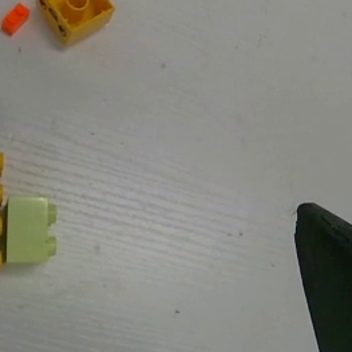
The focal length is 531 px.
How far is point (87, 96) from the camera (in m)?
0.309
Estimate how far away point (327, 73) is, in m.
0.371
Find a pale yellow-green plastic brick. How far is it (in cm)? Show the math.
Location: (31, 229)
Endpoints: (30, 196), (30, 264)
Size in pixels = 264 - 196 = 68 px
Physical size ≈ 3.2 cm
Distance = focal length · physical size / size in pixels = 531 · 3.2 / 68 = 25.0 cm
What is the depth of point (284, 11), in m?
0.372
